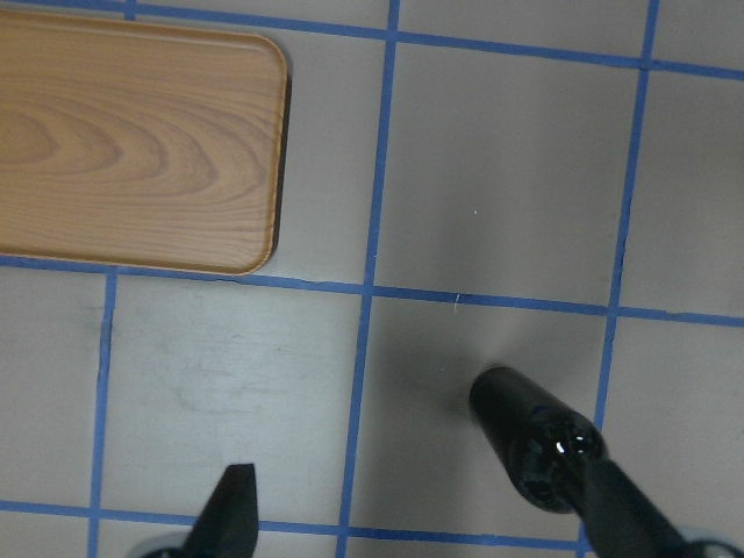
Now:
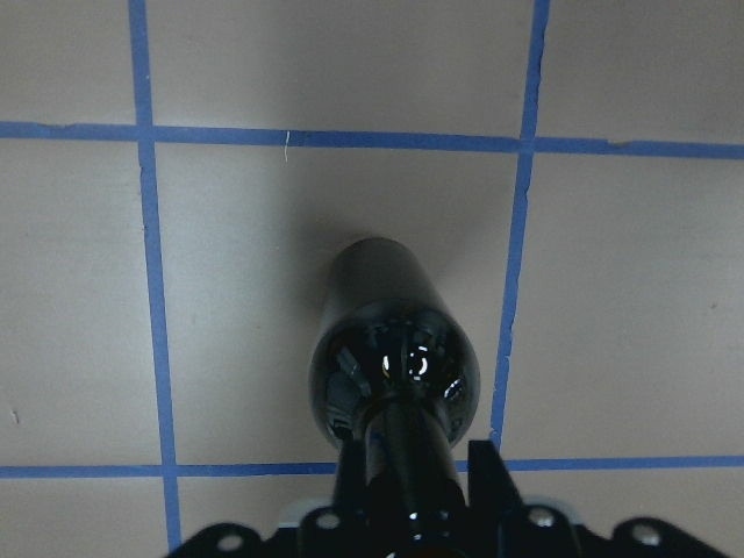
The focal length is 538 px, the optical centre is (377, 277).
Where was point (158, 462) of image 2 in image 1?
[336, 523]
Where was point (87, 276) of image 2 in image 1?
[313, 380]
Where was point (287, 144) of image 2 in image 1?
[457, 302]
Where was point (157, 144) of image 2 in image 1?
[373, 297]
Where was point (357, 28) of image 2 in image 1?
[507, 234]
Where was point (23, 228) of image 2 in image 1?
[277, 345]
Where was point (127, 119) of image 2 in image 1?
[357, 280]
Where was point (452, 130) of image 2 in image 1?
[564, 299]
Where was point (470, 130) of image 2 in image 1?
[575, 300]
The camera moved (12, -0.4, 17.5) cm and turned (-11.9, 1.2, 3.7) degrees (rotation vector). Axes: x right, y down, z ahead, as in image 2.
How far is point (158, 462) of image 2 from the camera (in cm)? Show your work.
Match in image 1: (336, 523)
Lens distortion: small
Without the rotation = (336, 523) rotated by (11.9, -1.2, -3.7) degrees = (339, 401)
Parallax in x = 339 - 158 = 181 px
Pixels from centre = 339 - 377 = -38 px
Depth = (focal length * move right - pixels from centre * move ahead) / parallax = (538 * 12 - (-38) * 17.5) / 181 = (6456 - (-665)) / 181 = 7121 / 181 = 39.3 cm
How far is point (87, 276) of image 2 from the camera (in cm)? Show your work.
Match in image 1: (313, 380)
Lens distortion: small
Without the rotation = (313, 380) rotated by (11.9, -1.2, -3.7) degrees = (306, 271)
Parallax in x = 306 - 87 = 219 px
Pixels from centre = 306 - 377 = -71 px
Depth = (focal length * move right - pixels from centre * move ahead) / parallax = (538 * 12 - (-71) * 17.5) / 219 = (6456 - (-1242.5)) / 219 = 7698.5 / 219 = 35.2 cm
